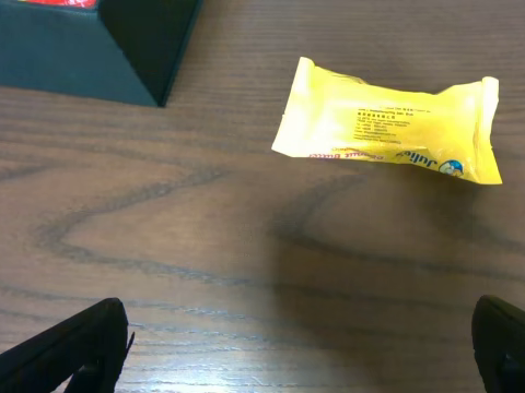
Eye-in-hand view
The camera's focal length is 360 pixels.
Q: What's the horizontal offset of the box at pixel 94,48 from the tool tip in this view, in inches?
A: left: 4.2 inches
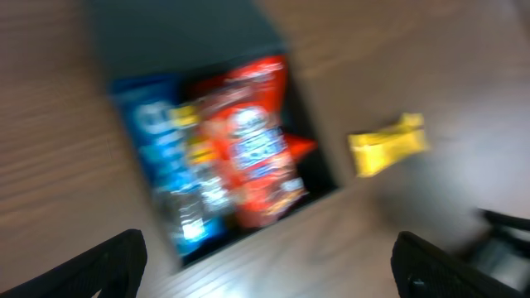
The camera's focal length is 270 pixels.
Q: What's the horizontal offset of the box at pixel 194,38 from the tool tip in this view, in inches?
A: left: 3.1 inches
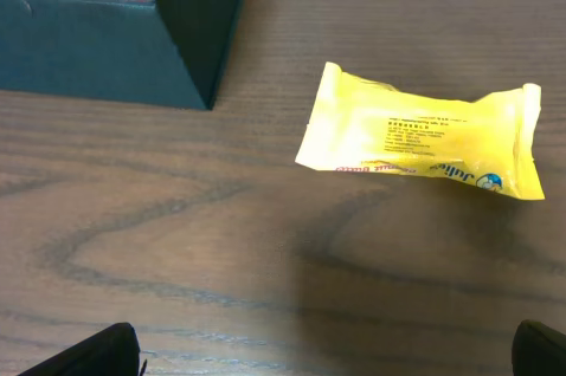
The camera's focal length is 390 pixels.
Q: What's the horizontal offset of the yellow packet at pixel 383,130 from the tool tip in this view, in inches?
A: right: 1.3 inches
